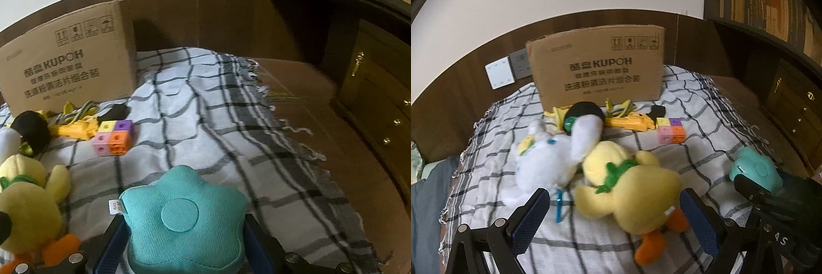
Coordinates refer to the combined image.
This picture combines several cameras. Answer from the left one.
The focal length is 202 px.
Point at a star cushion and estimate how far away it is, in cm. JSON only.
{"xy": [184, 222], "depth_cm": 10.2}
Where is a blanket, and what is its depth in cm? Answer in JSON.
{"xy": [213, 138], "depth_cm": 19.6}
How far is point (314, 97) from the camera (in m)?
0.323
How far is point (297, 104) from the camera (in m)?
0.298
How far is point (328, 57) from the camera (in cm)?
42.7
